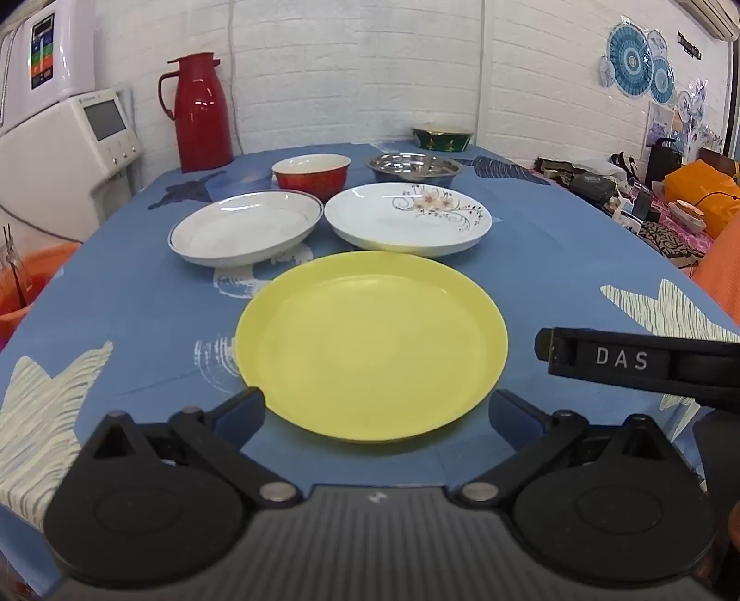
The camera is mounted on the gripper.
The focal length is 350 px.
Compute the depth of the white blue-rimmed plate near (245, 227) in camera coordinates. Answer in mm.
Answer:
374 millimeters
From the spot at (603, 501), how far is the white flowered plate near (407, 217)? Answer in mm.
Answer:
385 millimeters
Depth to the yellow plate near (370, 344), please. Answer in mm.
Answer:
238 millimeters
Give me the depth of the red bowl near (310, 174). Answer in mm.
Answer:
400 millimeters
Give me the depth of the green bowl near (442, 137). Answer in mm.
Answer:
744 millimeters
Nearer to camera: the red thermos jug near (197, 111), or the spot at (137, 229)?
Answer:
the spot at (137, 229)
